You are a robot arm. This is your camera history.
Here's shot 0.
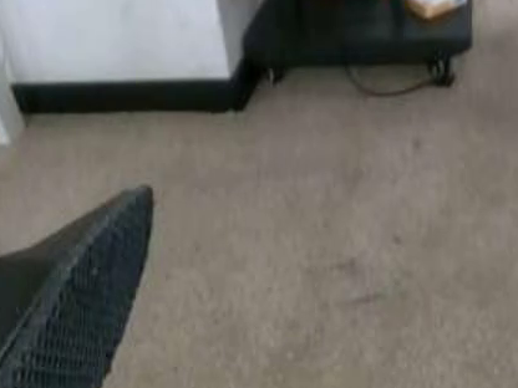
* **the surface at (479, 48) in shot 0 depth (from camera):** 110.7 centimetres.
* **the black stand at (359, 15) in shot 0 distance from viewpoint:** 111.2 centimetres.
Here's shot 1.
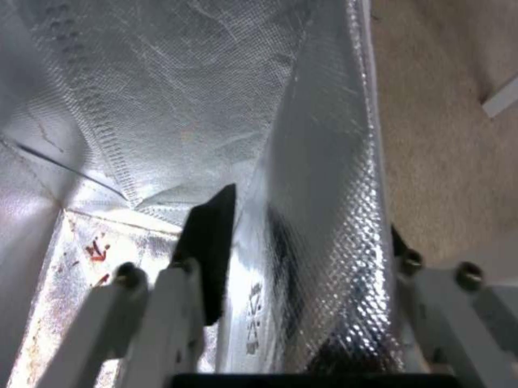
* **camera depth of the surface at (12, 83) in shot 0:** 122.1 centimetres.
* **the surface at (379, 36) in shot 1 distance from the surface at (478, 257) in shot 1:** 35.4 centimetres.
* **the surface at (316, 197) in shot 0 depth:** 89.2 centimetres.
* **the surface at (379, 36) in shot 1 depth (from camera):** 52.9 centimetres.
